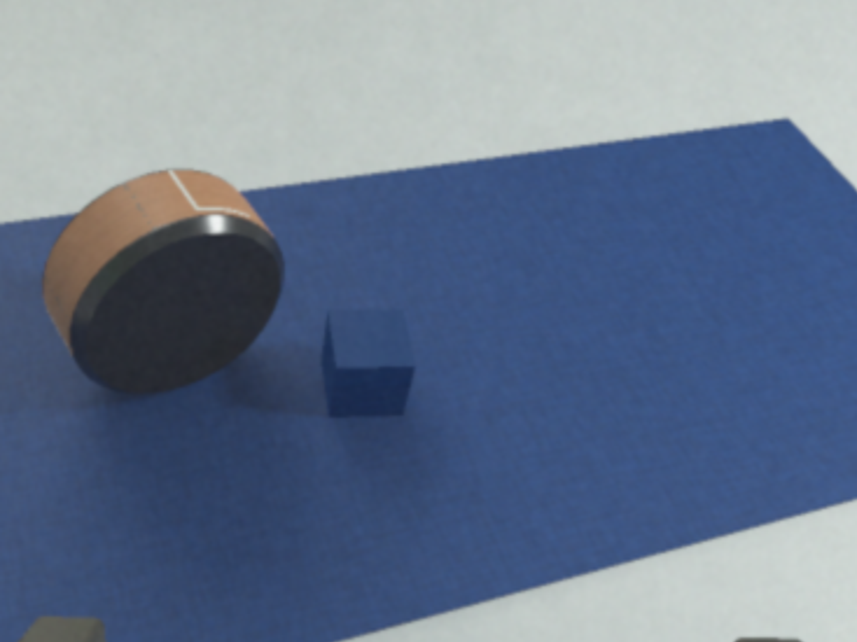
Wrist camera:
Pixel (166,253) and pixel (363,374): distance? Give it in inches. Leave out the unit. 3
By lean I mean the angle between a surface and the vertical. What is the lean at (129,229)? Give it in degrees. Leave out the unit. 68
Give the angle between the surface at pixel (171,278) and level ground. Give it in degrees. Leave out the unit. 90
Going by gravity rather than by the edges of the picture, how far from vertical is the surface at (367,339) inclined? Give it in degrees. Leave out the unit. 90
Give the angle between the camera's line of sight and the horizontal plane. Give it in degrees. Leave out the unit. 45
